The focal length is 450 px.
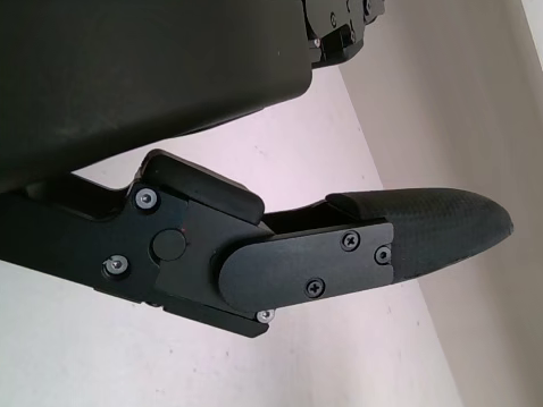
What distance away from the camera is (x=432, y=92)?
0.503 metres

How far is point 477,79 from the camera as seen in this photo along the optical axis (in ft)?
1.581

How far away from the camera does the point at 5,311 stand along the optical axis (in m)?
0.153

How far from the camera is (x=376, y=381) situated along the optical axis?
390 millimetres

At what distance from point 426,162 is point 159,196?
1.646 ft

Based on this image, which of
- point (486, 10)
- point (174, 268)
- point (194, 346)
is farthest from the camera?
point (486, 10)

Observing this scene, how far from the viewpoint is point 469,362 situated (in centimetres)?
59.3

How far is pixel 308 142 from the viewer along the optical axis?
1.311 feet

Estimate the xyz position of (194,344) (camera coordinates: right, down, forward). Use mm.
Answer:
(-38, 70, 225)

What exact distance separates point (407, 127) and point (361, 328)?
254mm

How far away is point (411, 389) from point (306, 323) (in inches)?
8.22

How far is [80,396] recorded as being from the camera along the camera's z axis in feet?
0.551

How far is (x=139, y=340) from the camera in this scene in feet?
0.647

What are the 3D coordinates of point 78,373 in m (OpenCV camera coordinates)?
(-0.073, 0.064, 0.170)

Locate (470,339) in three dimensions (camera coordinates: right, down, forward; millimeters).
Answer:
(261, 178, 584)

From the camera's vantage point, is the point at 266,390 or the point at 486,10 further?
the point at 486,10

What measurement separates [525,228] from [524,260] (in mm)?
42

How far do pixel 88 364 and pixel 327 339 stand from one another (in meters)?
0.201

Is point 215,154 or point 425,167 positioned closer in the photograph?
point 215,154

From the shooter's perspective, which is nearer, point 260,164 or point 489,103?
point 260,164

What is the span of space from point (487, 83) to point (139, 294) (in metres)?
0.500

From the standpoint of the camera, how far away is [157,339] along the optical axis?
0.675ft

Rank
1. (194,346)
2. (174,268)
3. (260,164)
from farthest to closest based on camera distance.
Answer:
(260,164), (194,346), (174,268)
